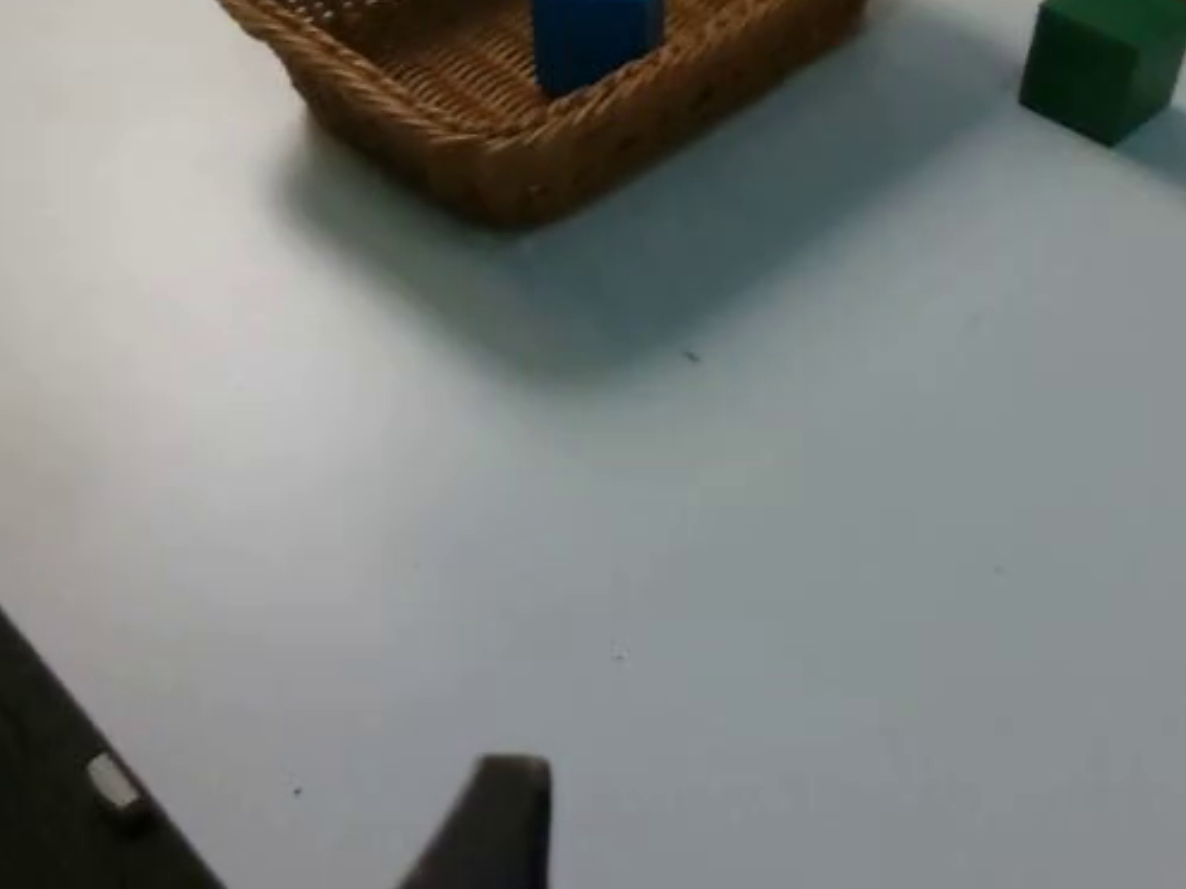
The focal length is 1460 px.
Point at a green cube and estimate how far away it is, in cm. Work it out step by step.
Location: (1115, 34)
Opposite edges: (1035, 31), (1176, 78)
Span in pixels = sqrt((1176 - 1035)^2 + (78 - 31)^2) = 149 px
True span: about 6.6 cm
Depth = focal length * true span / span in pixels = 1460 * 6.6 / 149 = 64.7 cm
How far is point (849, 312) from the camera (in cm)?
57.0
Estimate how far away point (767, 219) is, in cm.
60.8
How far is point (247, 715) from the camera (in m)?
0.446
